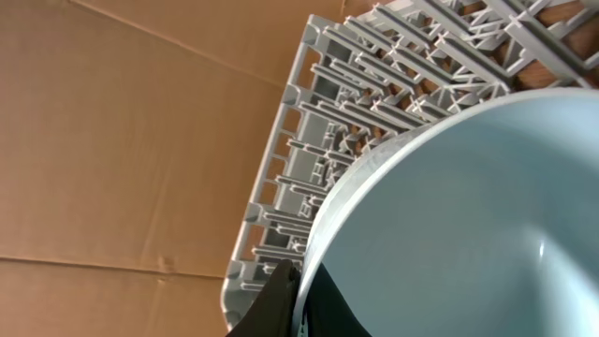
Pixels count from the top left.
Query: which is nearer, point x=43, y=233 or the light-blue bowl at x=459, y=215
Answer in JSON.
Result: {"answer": "light-blue bowl at x=459, y=215"}
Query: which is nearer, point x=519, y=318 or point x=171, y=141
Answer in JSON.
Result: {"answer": "point x=519, y=318"}
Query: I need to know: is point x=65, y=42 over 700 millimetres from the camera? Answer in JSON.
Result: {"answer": false}
